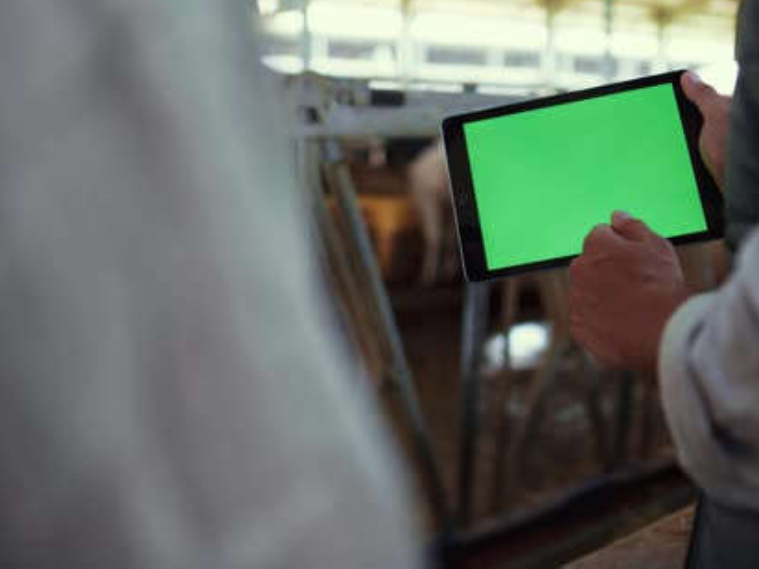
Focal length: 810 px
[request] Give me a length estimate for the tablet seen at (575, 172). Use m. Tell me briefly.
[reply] Physically, the tablet seen at (575, 172) is about 0.225 metres in length.
